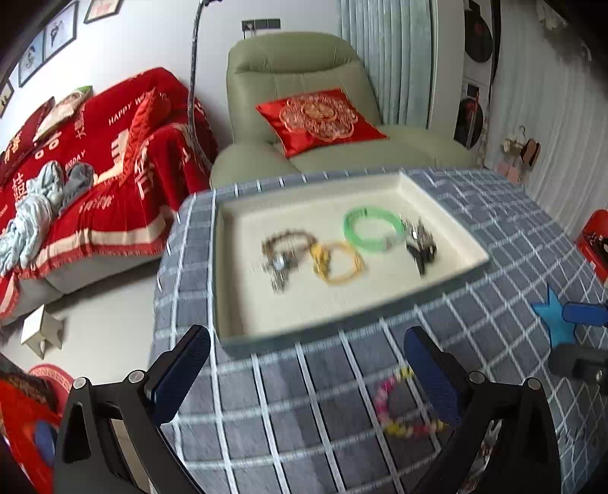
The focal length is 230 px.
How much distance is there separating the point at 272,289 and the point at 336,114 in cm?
84.9

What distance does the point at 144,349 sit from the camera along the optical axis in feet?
2.443

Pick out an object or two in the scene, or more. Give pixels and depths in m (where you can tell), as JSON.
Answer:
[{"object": "yellow bracelet", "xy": [338, 262]}, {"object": "green bangle", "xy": [374, 234]}, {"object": "cream tray", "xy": [243, 304], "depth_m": 0.222}, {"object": "green armchair", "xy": [296, 76], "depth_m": 0.902}, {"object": "brown beaded bracelet", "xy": [283, 250]}, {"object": "blue star", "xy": [554, 315]}]

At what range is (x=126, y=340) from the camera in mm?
758

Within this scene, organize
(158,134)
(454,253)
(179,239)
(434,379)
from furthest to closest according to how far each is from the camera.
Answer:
(158,134)
(179,239)
(454,253)
(434,379)

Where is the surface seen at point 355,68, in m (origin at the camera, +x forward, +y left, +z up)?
(0.958, -0.269, 1.056)

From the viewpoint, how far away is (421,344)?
0.089m

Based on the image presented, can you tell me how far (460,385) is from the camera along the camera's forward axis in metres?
0.059

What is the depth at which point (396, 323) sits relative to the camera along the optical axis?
0.201 meters

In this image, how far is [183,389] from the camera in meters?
0.074

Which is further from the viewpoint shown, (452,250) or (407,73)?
(407,73)

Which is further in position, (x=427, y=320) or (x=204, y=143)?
(x=204, y=143)

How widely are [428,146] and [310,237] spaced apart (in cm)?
78.5

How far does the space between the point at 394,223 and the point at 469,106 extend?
1.688m

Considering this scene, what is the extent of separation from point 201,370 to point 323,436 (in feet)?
0.385

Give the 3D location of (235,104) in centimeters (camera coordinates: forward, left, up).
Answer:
(90.0, 33.9, 74.0)

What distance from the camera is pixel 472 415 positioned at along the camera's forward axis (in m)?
0.044

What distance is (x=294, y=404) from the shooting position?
0.156 m
